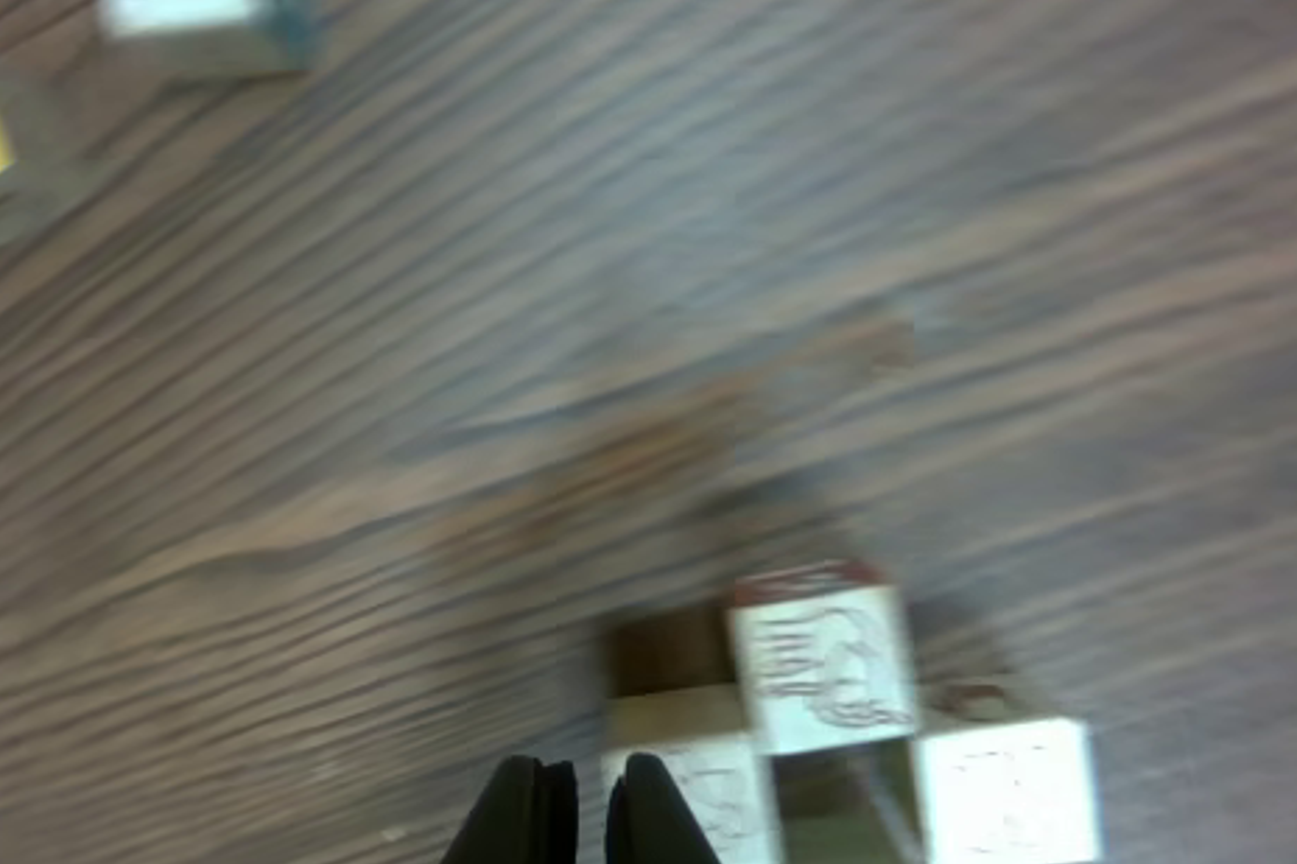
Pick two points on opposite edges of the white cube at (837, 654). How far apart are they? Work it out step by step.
Actual span ≈ 3.2 cm
Endpoints: (742, 673), (906, 642)
Span in the image = sqrt((906 - 742)^2 + (673 - 642)^2) = 167 px
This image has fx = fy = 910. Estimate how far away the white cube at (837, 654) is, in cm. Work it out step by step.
Depth = focal length * actual span / span in the image = 910 * 3.2 / 167 = 17.4 cm
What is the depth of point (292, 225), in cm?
20.7
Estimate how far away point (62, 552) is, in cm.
22.1
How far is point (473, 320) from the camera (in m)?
0.205
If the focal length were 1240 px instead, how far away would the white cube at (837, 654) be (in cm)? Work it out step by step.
Depth = focal length * actual span / span in the image = 1240 * 3.2 / 167 = 23.8 cm
